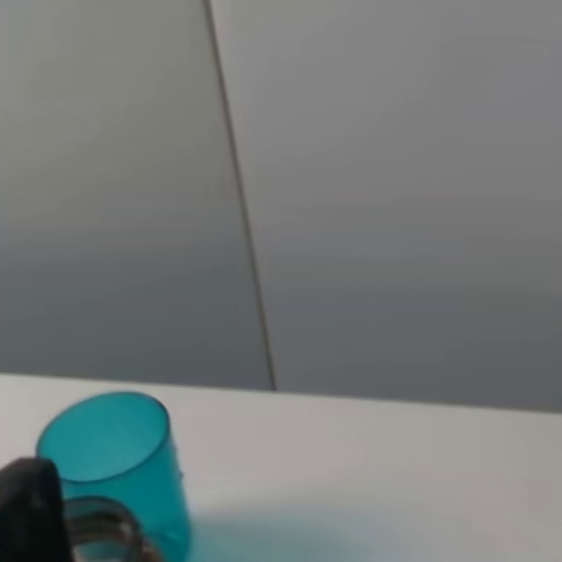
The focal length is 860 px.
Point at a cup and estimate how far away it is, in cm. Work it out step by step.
Location: (108, 443)
Edges: (59, 414), (184, 500)
Span in pixels = √((184 − 59)² + (500 − 414)²) = 152 px
True span ≈ 8.3 cm
Distance from the camera = focal length × true span / span in pixels = 860 × 8.3 / 152 = 47.0 cm
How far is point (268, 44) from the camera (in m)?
0.617
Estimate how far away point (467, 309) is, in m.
0.713
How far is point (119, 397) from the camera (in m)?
0.488
